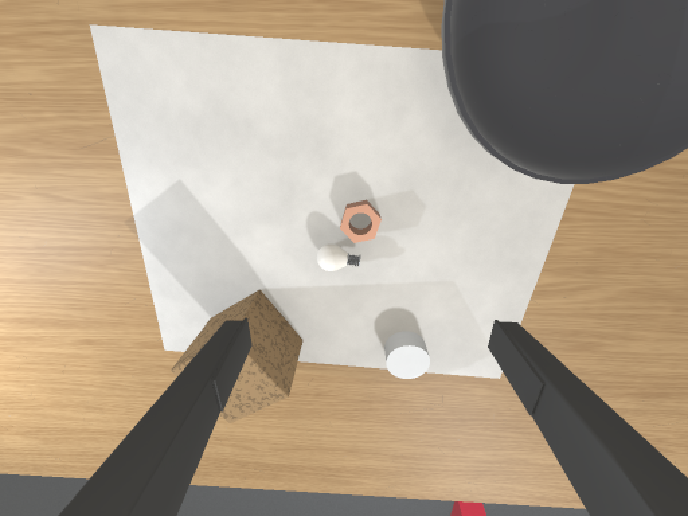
Tell me the distance from the viewpoint to the cylinder at (406, 355). (Unit: cm) Roughly 30.6 centimeters
Tell me the distance from the viewpoint to the nut at (360, 233). (Unit: cm) Roughly 26.6 centimeters
Tell me the distance from the viewpoint to the bowl at (570, 83). (Unit: cm) Roughly 21.9 centimeters
Tell me the distance from the viewpoint to the point at (350, 117). (Unit: cm) Roughly 23.9 centimeters
Tell me the distance from the viewpoint to the bulb at (335, 258). (Unit: cm) Roughly 26.4 centimeters
Tell me the distance from the viewpoint to the point at (642, 42). (Unit: cm) Roughly 20.3 centimeters
What's the depth to the point at (160, 136), in cm? Roughly 25.1 centimeters
Estimate how far from the lens the box at (264, 358) is. (Unit: cm) Roughly 26.0 centimeters
